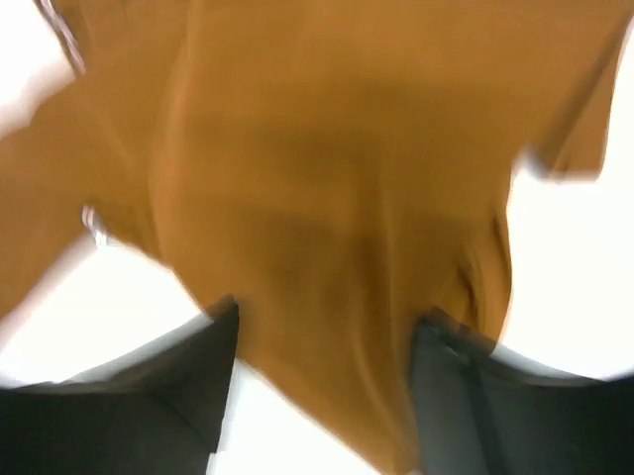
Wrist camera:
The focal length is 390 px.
how much further back is pixel (524,248) compared to pixel (436,378)
Answer in meters. Return JSON.
Answer:
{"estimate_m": 0.165}
What distance is pixel (511,142) from the camera at (meters)? Return JSON.
Answer:
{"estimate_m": 0.265}
Find out if pixel (228,352) is farther than 0.06 m from the camera
Return JSON.
Answer:
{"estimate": true}
Does pixel (582,73) or pixel (155,414) sit farther from the camera? Return JSON.
Answer:
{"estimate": "pixel (582,73)"}
is pixel (550,362) closer than 0.6 m to the camera
Return JSON.
Answer:
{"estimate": true}
